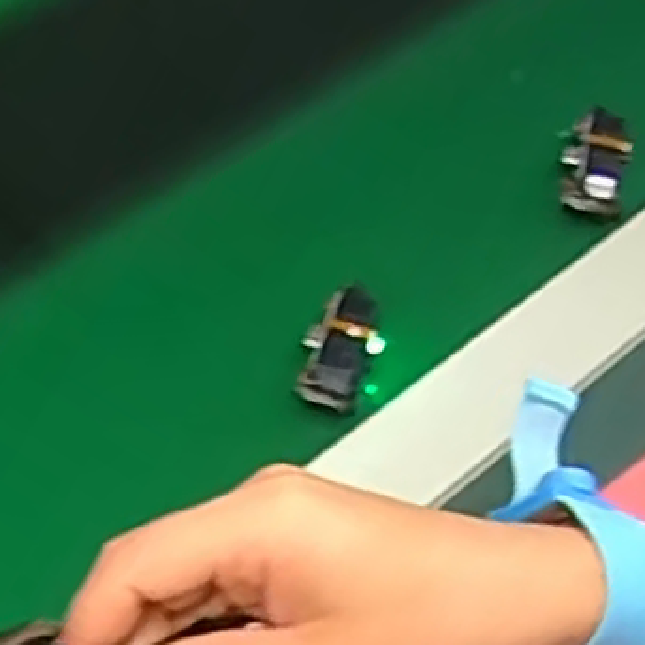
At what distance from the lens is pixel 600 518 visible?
318mm

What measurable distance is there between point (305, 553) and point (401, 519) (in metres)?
0.032

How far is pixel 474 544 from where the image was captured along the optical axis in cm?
29.9

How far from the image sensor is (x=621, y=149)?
53.0 centimetres

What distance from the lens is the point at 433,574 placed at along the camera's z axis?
287mm

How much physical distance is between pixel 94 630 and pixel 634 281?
0.298 metres

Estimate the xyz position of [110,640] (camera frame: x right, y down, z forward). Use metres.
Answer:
(-0.050, 0.074, 0.281)

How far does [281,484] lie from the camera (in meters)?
0.285

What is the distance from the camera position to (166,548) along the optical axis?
0.278 m

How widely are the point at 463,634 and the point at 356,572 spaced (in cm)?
3.1

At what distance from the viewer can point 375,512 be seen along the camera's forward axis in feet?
0.968

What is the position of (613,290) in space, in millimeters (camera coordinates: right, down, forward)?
(119, -13, 493)

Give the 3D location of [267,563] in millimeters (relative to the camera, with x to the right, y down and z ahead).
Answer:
(-13, 56, 278)

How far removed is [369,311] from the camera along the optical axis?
477mm

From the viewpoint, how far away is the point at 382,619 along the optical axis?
279 mm
